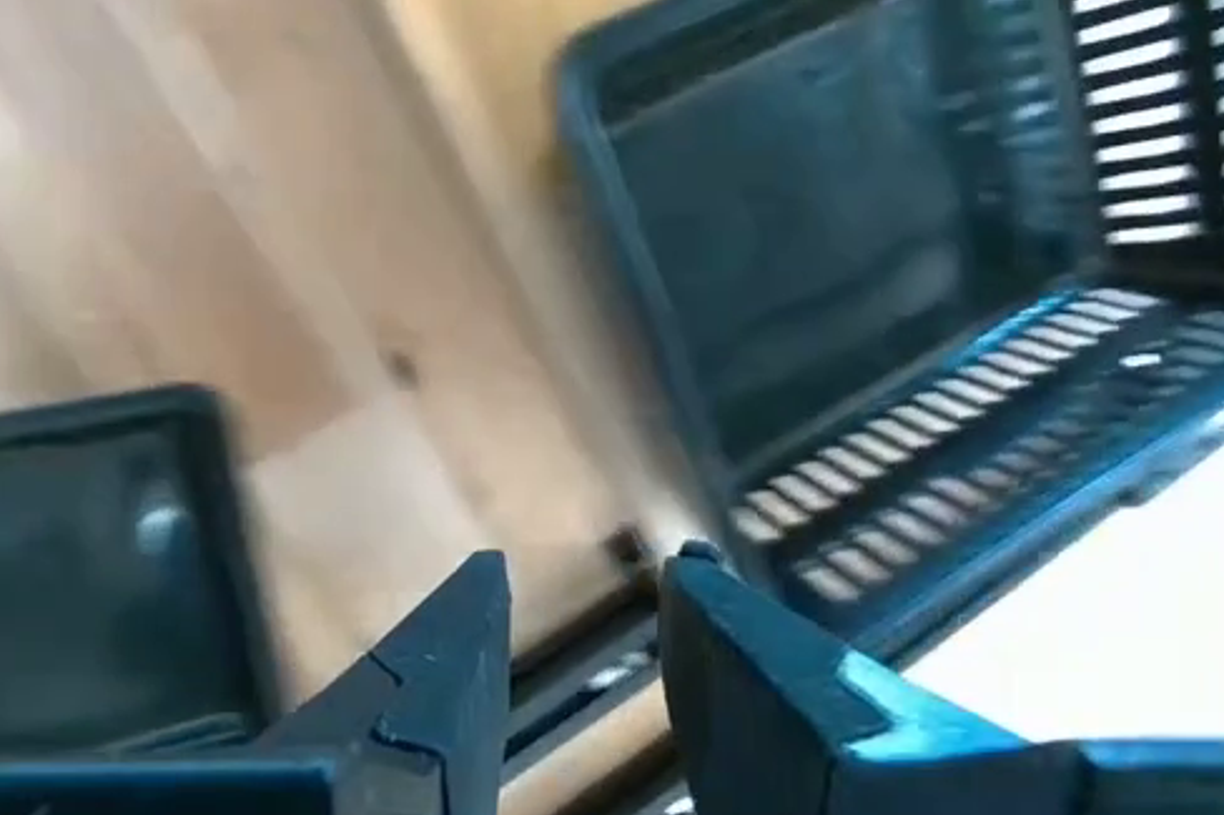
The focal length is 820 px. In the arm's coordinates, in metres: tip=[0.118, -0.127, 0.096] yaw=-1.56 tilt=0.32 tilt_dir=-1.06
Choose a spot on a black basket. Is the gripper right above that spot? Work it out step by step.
Black basket: pixel (944, 189)
Going straight down, the gripper lands at: (426, 428)
Error right in the image ≈ 0.164 m
Error up in the image ≈ 0.067 m
Image right, in the arm's axes = (cos(yaw), sin(yaw)) = (cos(-1.56), sin(-1.56)) = (0.011, -1.000)
Image up, in the arm's axes = (-sin(yaw), cos(yaw)) = (1.000, 0.011)
Move = error right × image right + error up × image up = 0.164 × (0.011, -1.000) + 0.067 × (1.000, 0.011) = (0.069, -0.163) m
Target = tip + move = (0.118, -0.127) + (0.069, -0.163) = (0.187, -0.290) m
Length of the move = √(0.069² + (-0.163)²) = 0.177 m
Lined up (within 0.02 m)? 0.177 ≥ 0.02, so no
